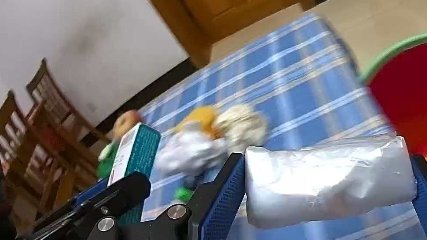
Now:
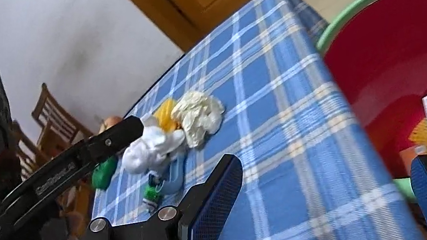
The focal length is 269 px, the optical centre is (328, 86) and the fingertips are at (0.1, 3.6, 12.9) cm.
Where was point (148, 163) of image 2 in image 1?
[185, 167]
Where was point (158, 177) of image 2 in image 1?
[191, 180]
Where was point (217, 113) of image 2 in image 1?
[265, 128]
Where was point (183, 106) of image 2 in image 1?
[232, 118]
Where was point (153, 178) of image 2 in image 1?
[186, 181]
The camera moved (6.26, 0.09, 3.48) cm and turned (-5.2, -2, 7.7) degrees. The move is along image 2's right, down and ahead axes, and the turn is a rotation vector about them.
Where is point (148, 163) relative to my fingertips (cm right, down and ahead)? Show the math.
Same point in image 1: (185, 167)
Lens distortion: too large to triangulate
Depth by eye: about 24.0 cm
Right of the camera: about -20.1 cm
Down from the camera: about 8.5 cm
Offset = (right, down, depth) - fingertips = (-20.1, 8.5, 24.0) - (0.1, 3.6, 12.9) = (-20.2, 4.9, 11.1) cm
Would closing now pinch that exact spot? no
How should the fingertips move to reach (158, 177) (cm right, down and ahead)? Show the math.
Same point in image 1: (191, 180)
Lens distortion: too large to triangulate
Depth by eye: about 25.6 cm
Right of the camera: about -20.0 cm
Down from the camera: about 10.7 cm
Offset = (right, down, depth) - fingertips = (-20.0, 10.7, 25.6) - (0.1, 3.6, 12.9) = (-20.1, 7.1, 12.7) cm
Would closing now pinch that exact spot? no
